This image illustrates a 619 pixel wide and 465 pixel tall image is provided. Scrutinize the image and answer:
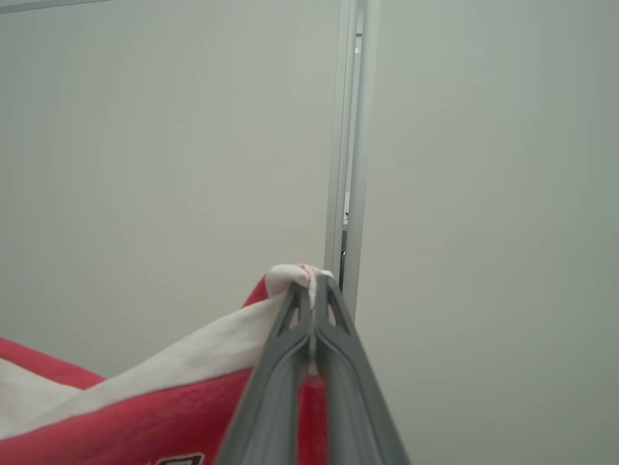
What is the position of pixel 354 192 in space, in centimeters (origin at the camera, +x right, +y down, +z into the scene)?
(9.1, -7.9, 65.4)

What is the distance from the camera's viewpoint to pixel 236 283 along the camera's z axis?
0.692 m

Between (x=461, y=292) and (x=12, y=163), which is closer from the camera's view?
(x=461, y=292)

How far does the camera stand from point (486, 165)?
23.47 inches

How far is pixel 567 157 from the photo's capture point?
22.27 inches

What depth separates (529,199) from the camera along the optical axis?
580 mm

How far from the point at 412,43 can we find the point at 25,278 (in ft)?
3.495

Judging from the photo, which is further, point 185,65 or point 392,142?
point 185,65

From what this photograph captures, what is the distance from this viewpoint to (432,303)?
62.0 cm

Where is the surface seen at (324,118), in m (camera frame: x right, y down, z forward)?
(0.029, -0.227, 0.657)

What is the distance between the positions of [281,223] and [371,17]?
17.10 inches

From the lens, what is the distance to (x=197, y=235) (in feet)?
2.326

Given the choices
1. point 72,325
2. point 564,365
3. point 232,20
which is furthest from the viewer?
point 72,325

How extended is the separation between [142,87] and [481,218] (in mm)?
771

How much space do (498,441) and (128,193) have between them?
3.137ft

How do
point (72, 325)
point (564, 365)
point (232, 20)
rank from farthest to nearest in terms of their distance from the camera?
point (72, 325)
point (232, 20)
point (564, 365)

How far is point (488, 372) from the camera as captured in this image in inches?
23.48

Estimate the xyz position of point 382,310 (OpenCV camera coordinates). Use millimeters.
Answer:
(149, 160, 642)

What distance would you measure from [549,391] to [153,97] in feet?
3.339

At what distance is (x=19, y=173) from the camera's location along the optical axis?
80.5cm

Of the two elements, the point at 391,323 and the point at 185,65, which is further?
the point at 185,65

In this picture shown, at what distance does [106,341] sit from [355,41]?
2.881 ft

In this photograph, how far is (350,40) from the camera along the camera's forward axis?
0.649m
